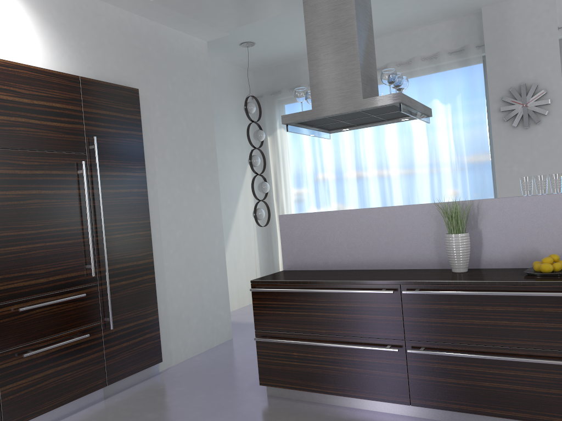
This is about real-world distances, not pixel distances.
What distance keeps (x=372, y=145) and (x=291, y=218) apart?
305 cm

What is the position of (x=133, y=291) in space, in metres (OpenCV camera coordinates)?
(-1.23, 0.67, 4.03)

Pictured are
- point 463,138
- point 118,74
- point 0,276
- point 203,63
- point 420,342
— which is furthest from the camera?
point 463,138

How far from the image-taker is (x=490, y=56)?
18.7 ft

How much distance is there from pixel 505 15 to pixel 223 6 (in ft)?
11.0

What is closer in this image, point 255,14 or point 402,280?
point 402,280

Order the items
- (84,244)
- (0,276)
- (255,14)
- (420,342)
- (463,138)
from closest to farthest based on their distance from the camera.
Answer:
(420,342) < (0,276) < (84,244) < (255,14) < (463,138)

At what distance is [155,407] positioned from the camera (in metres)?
3.51

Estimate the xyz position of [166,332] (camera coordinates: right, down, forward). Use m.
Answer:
(-1.04, 1.10, 4.40)

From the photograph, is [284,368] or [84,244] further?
[84,244]

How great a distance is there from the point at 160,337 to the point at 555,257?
3190mm

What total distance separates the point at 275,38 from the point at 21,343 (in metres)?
4.56

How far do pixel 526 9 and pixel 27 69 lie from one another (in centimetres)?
515

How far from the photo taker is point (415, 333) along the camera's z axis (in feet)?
9.57

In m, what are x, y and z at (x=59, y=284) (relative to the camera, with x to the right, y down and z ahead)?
(-1.58, 0.53, 3.47)

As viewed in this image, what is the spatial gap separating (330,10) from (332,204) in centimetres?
353

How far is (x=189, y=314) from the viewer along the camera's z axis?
469cm

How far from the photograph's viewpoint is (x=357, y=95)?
3.59 m

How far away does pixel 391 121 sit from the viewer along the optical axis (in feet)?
14.1

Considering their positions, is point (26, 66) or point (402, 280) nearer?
point (402, 280)

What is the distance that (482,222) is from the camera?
3.14 m

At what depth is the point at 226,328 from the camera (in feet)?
17.0

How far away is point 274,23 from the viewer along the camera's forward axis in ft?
18.5
